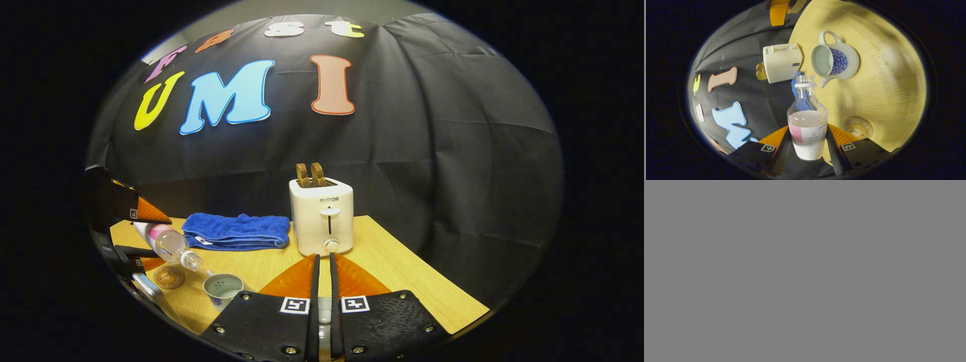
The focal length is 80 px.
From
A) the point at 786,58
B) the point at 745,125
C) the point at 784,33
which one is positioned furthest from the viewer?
the point at 784,33

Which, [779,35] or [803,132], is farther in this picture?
[779,35]

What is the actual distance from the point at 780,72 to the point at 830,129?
0.316 m

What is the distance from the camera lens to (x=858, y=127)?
0.157 metres

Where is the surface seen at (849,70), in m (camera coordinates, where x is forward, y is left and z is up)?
(0.128, -0.079, 0.045)

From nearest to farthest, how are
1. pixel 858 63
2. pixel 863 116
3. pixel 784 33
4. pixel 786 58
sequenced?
pixel 858 63, pixel 863 116, pixel 786 58, pixel 784 33

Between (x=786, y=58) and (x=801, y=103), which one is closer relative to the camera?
(x=801, y=103)

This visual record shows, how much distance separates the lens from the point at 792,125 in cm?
9.9

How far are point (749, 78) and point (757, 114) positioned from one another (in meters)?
0.245

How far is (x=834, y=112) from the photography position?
9.43 inches

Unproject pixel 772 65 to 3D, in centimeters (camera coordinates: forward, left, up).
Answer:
(26.8, 12.6, 11.3)

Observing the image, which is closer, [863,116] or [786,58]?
[863,116]

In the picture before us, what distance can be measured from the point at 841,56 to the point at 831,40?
0.108 m

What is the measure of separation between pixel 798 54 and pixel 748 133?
1.804 ft

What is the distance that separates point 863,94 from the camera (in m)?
0.142

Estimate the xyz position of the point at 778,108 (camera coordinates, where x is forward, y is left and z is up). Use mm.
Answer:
(413, 154, -106)

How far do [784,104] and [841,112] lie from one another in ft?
1.030

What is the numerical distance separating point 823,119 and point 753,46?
551 mm

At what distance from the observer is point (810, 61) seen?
282 mm

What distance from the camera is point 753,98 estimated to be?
37.3 cm

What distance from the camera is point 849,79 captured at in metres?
0.167

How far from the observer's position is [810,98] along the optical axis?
0.351 ft

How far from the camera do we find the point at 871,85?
11.8cm
